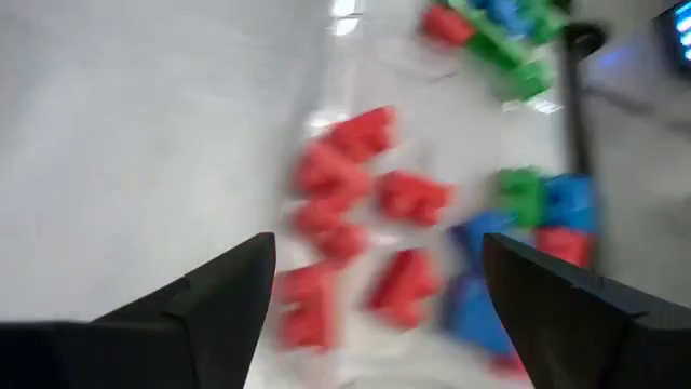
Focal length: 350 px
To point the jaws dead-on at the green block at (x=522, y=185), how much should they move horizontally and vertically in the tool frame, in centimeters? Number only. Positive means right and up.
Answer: (18.3, -6.9)
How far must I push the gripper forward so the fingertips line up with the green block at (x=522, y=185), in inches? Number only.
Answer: 10.4
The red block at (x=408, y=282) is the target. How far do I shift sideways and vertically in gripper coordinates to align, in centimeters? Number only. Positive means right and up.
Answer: (4.3, -12.0)
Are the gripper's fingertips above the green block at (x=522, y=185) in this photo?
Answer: no
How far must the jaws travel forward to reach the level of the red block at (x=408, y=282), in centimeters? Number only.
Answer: 15.6
